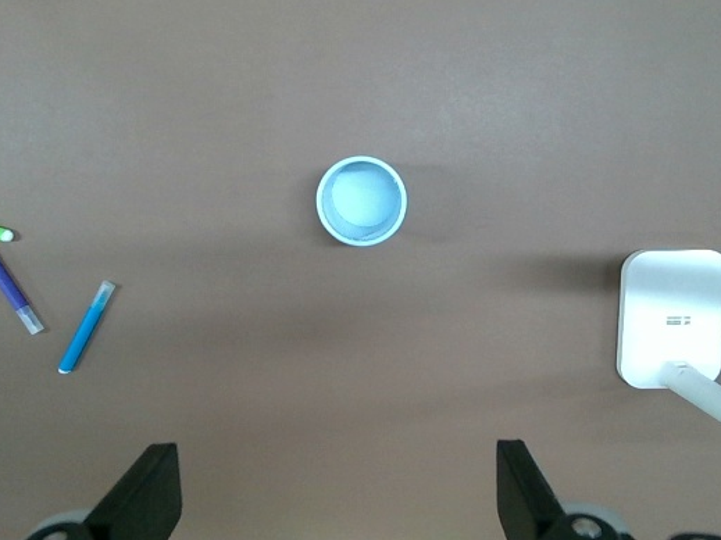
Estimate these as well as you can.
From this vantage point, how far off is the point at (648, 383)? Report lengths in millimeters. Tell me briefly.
It's about 634 millimeters away.

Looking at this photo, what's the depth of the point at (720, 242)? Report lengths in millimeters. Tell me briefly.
It's about 615 millimeters away.

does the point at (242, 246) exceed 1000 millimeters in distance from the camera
No

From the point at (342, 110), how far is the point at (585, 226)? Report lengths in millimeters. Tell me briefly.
The distance is about 314 millimeters.

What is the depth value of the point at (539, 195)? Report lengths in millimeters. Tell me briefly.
Around 617 millimeters.

